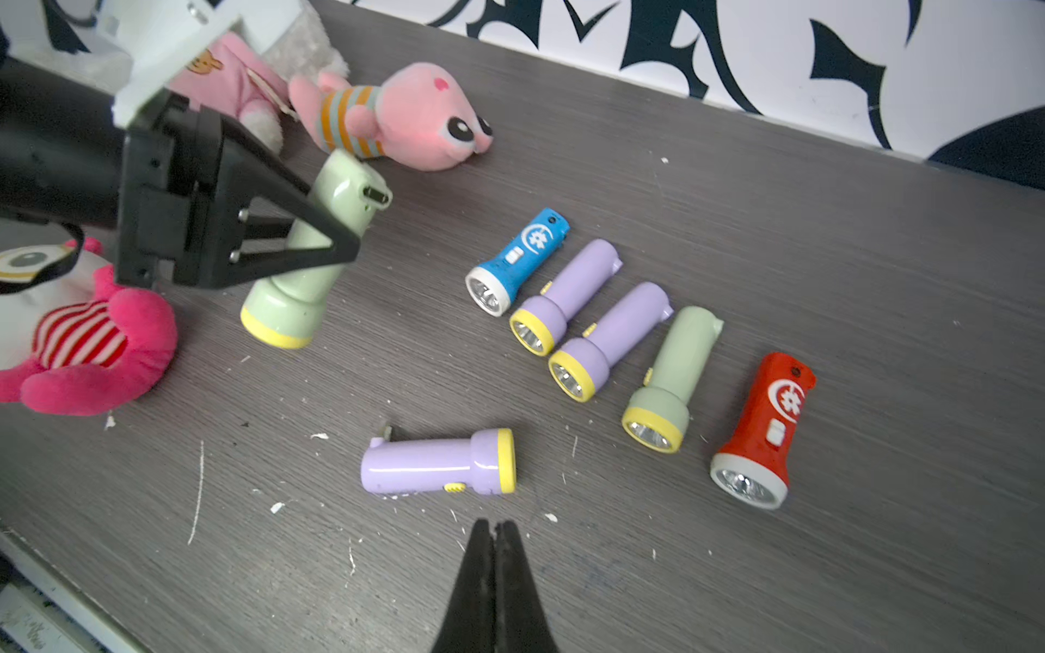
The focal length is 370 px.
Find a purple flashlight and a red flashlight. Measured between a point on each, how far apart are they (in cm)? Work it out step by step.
Purple flashlight: at (435, 466), depth ≈ 27.8 cm
Red flashlight: at (763, 430), depth ≈ 27.1 cm
Gap across the image ≈ 24.7 cm
Depth gap = 27.8 - 27.1 = 0.7 cm
Total distance = sqrt(gap across the image^2 + depth gap^2) = sqrt(24.7^2 + 0.7^2) = 24.7 cm
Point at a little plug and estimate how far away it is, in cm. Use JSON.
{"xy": [386, 432], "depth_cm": 32.2}
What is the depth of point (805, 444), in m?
0.302
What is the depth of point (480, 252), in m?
0.391
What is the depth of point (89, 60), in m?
0.379
